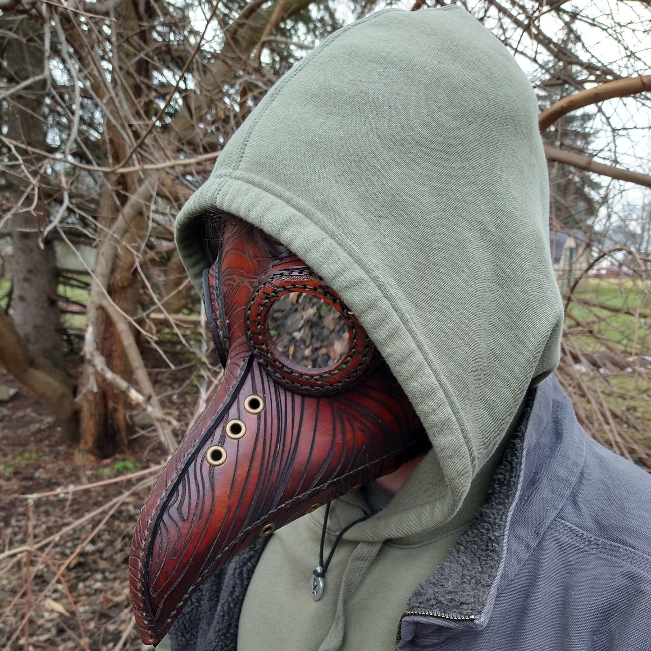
Input: is the camera less than 30 cm away from the green hood at pixel x=411, y=225
Answer in JSON.
Output: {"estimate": false}
Input: How far is the plague doctor mask at pixel x=266, y=427 from me, looking through this camera? I need it in centimetres. Answer in JSON.
Output: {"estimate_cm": 46.1}
Input: Distance of the round glass lens at pixel x=308, y=330 relative to the black drawstring cord at pixel x=323, y=566? I need it in centimetres. Answer in JSON.
Output: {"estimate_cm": 19.0}
Input: Camera-to-round glass lens at pixel x=308, y=330 range? I need it in centimetres. Answer in JSON.
Output: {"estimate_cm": 47.0}
Input: From the camera, how far is the black drawstring cord at pixel x=323, y=566? I need it in centimetres. Answer in JSON.
Output: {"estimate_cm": 54.8}
Input: Quick one: depth of the spot at x=334, y=538? I need it in centimetres. Answer in JSON.
Output: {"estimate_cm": 56.2}
Input: The spot at x=508, y=297 — depth? I need it in centimetres. Answer in JSON.
Output: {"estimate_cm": 46.0}
Input: In the actual world, the spot at x=486, y=270 is how far from the green hood at pixel x=411, y=225? I need it in centimetres. Answer in JSON.
Output: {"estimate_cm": 5.5}
